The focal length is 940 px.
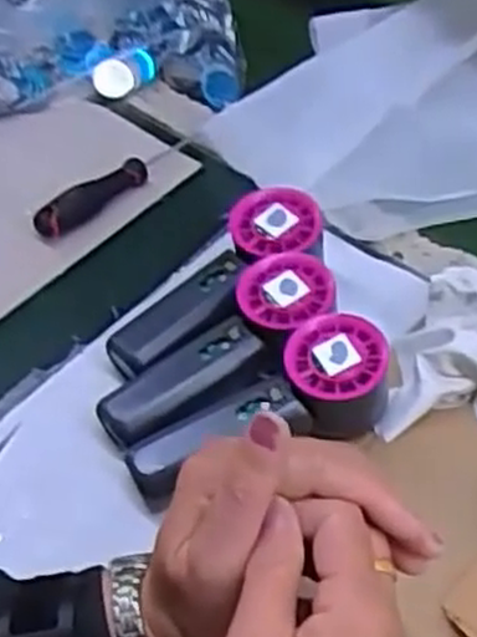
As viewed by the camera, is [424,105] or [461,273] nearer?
[461,273]

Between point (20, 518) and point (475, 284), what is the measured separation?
29.3cm

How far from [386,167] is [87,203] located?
21.1 centimetres

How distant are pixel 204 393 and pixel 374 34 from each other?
13.80 inches

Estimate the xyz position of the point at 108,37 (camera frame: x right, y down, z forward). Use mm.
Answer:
(-101, -218, 781)

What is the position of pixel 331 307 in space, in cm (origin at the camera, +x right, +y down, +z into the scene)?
(5.4, -0.6, 54.9)

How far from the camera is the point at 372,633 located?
31.6 centimetres

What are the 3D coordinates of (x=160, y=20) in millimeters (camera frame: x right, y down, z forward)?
(-61, -237, 799)

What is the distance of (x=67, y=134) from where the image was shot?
735 mm

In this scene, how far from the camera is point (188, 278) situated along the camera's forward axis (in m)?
0.609

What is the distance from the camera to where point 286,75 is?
728mm

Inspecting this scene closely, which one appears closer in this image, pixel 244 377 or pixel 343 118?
pixel 244 377

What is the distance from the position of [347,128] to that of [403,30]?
0.349 ft

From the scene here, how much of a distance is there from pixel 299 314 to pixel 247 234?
0.243 ft

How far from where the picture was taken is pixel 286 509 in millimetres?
362

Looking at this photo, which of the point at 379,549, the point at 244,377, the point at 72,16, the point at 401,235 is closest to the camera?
the point at 379,549

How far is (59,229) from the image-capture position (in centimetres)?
65.9

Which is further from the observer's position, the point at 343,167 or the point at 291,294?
the point at 343,167

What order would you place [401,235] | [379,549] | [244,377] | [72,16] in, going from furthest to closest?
1. [72,16]
2. [401,235]
3. [244,377]
4. [379,549]

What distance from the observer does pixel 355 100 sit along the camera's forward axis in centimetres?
70.3

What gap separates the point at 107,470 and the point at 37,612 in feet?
0.438

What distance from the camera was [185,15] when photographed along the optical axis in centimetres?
80.9

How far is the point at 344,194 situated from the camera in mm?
681
